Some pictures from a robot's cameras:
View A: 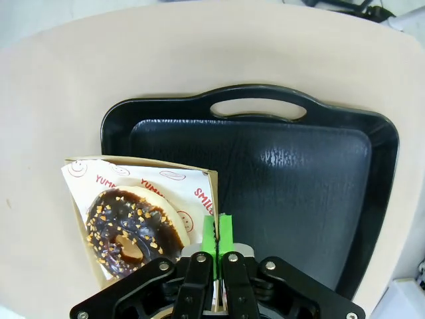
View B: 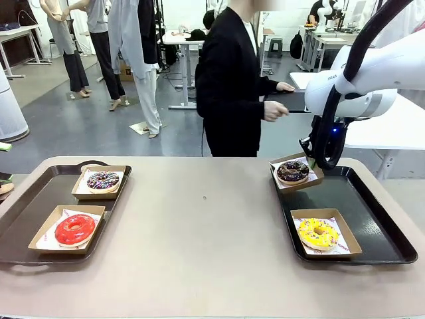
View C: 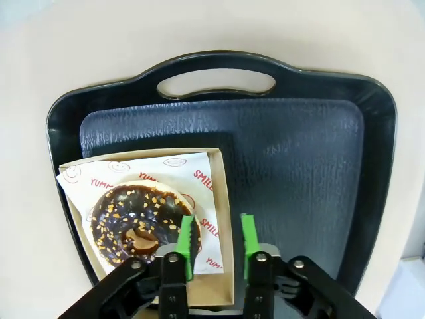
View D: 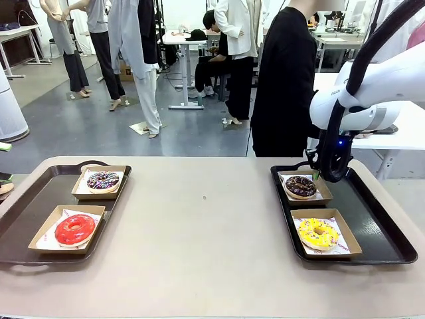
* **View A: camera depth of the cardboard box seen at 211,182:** 14.7 centimeters
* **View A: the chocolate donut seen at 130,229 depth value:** 13.9 centimeters
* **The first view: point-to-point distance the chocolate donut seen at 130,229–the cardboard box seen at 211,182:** 5.9 centimeters
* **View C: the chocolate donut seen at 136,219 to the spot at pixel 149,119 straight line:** 7.9 centimeters
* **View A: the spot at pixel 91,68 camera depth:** 21.3 centimeters
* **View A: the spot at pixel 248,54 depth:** 20.0 centimeters
